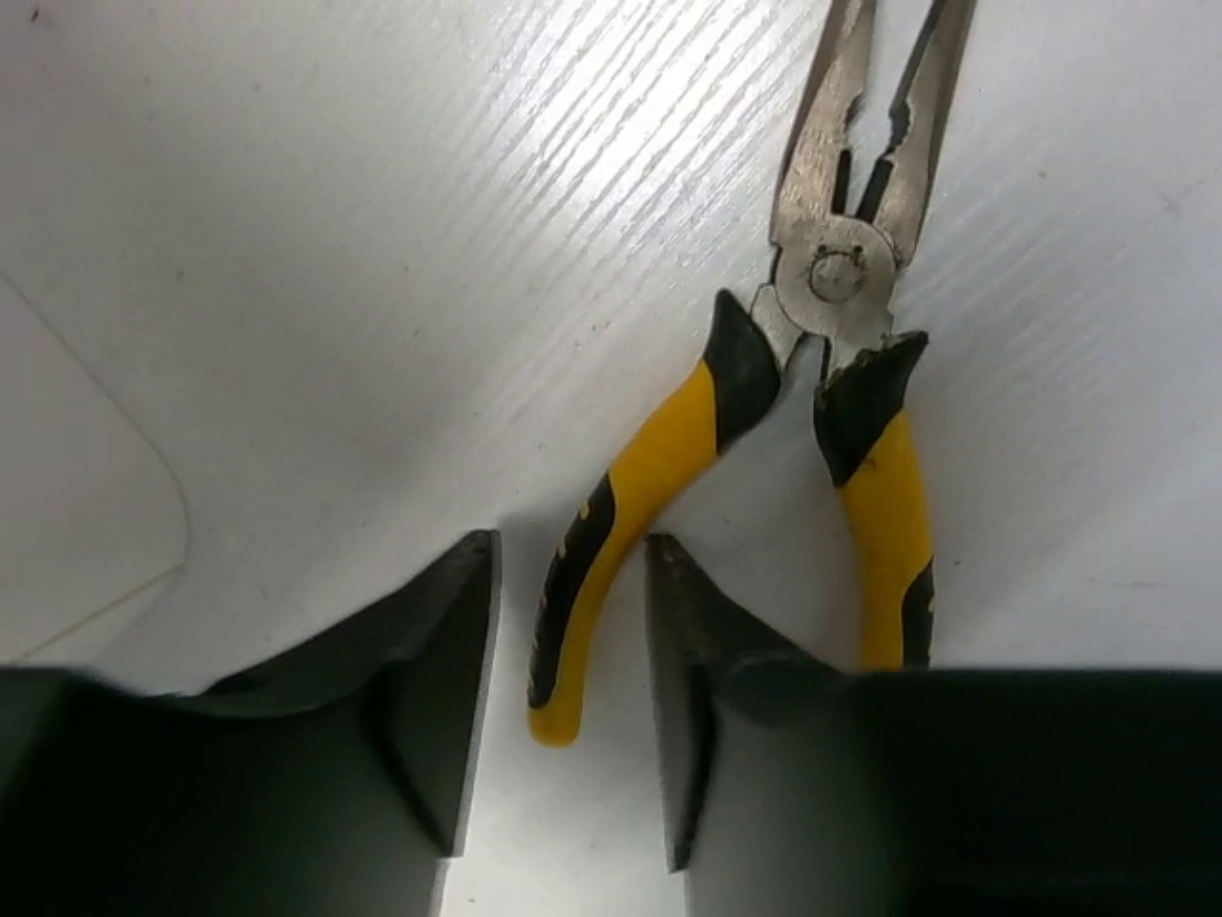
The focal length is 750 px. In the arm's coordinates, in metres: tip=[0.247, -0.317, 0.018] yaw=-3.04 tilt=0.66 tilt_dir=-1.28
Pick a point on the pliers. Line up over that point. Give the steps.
Pliers: pixel (837, 266)
Going straight down, the gripper lands at: (569, 550)
Offset right in the picture ≈ 0.047 m
Offset up in the picture ≈ 0.055 m
Picture right, in the arm's axes = (cos(yaw), sin(yaw)) = (cos(-3.04), sin(-3.04)) = (-0.995, -0.101)
Picture up, in the arm's axes = (-sin(yaw), cos(yaw)) = (0.101, -0.995)
Move = offset right × picture right + offset up × picture up = 0.047 × (-0.995, -0.101) + 0.055 × (0.101, -0.995) = (-0.041, -0.059) m
Goal = tip + move = (0.247, -0.317) + (-0.041, -0.059) = (0.206, -0.376) m
Distance to move = √((-0.041)² + (-0.059)²) = 0.072 m
Lined up before moving (within 0.02 m)? 0.072 ≥ 0.02, so no
